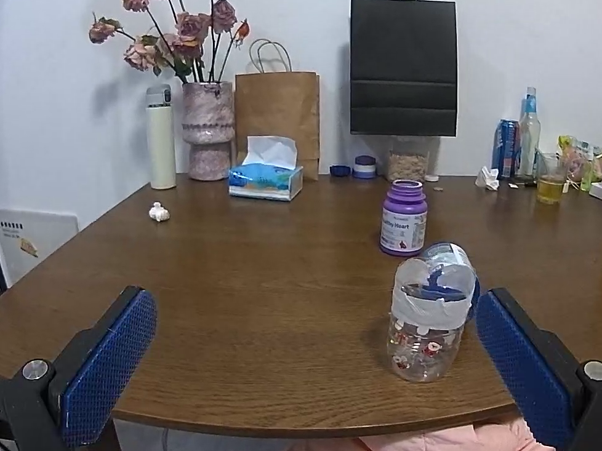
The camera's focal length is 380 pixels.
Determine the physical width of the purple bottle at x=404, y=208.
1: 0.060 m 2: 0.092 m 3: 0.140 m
1
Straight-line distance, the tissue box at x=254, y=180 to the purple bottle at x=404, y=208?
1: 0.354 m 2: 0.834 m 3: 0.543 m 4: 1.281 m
1
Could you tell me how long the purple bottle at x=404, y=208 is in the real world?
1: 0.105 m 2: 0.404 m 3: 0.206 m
1
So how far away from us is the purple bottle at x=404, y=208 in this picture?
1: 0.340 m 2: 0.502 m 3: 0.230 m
2
